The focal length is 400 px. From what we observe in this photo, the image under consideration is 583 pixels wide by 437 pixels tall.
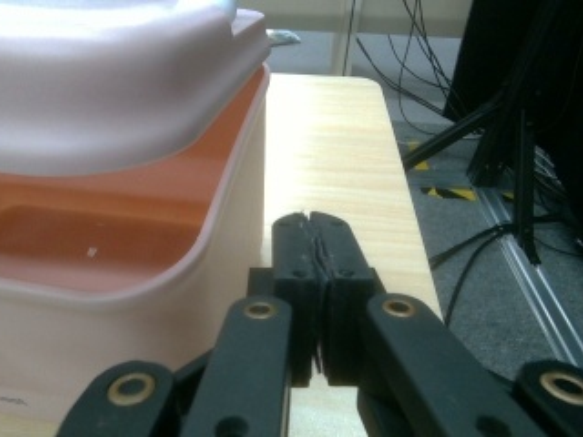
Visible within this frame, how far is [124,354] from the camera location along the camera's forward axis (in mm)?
100

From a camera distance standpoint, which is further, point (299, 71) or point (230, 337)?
point (299, 71)

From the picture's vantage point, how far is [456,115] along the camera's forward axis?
138.0cm

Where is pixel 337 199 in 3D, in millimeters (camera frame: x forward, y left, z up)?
(317, -36, 15)

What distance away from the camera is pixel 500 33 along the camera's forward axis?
1.16 m

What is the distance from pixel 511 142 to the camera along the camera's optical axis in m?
1.23

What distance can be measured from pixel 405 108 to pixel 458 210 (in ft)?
2.06

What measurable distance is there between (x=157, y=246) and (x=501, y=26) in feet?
4.09

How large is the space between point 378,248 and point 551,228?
115.1 centimetres

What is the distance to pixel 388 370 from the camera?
2.44 inches

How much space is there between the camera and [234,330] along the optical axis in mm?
65

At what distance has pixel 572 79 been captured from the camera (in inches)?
45.94

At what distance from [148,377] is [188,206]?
23.8cm

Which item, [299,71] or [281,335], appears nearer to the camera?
[281,335]

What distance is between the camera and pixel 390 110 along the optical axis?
1677mm

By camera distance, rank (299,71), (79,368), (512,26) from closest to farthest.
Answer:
(79,368) < (512,26) < (299,71)

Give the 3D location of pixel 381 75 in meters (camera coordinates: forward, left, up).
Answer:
(1.892, -0.424, 0.677)

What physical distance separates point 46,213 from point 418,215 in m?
1.08

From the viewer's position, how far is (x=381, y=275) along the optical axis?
26.3 centimetres

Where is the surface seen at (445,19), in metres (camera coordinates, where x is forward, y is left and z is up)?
(1.400, -0.535, 0.697)

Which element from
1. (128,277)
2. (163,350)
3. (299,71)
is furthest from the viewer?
(299,71)

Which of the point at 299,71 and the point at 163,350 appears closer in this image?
the point at 163,350

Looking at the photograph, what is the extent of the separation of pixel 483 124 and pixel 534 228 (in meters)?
0.34
